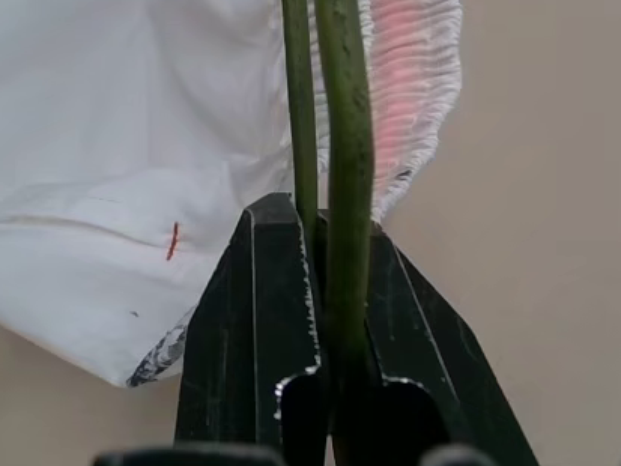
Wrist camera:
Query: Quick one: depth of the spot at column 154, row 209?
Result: Looks like 6.7 inches.
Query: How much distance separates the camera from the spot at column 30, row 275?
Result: The spot at column 30, row 275 sits about 6.6 inches away.
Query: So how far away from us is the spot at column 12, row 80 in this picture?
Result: Approximately 7.3 inches.
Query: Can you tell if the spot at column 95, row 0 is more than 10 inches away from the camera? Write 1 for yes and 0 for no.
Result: 0
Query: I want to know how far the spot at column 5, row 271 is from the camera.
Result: 6.6 inches from the camera.
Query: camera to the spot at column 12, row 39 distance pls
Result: About 7.4 inches.
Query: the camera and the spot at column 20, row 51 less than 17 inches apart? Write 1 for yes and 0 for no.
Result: 1
